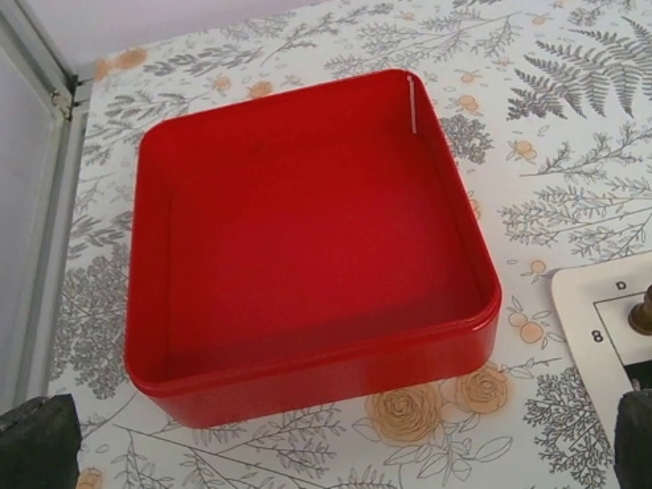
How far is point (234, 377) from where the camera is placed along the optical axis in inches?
10.44

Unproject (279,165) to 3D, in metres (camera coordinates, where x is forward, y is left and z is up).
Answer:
(0.401, 0.032, 0.055)

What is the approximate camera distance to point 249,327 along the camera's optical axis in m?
0.337

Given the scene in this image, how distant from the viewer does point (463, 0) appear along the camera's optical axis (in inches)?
18.96

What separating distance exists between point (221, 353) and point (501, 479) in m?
0.162

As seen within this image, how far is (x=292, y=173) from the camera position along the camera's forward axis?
39.5cm

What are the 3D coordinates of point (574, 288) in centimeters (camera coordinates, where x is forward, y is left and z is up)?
(31.8, -13.9, -2.5)

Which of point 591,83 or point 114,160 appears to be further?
point 114,160

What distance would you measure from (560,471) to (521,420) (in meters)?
0.027

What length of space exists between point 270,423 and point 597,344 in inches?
6.96

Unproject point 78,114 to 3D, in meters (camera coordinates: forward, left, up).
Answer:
(0.505, 0.220, 0.116)

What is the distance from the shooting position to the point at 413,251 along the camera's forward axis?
345mm

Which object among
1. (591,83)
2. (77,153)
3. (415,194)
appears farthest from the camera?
(77,153)

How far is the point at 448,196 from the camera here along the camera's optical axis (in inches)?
13.81

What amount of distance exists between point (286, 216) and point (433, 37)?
20.6 centimetres

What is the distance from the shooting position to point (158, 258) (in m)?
0.354

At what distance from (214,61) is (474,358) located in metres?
0.341

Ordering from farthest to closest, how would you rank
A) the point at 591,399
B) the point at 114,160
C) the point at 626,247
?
1. the point at 114,160
2. the point at 626,247
3. the point at 591,399

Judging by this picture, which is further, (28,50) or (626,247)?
(28,50)

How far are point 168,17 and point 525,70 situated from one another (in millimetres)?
320

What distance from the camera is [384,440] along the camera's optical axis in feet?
0.959

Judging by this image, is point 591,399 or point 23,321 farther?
point 23,321

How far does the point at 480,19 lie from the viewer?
0.463 metres
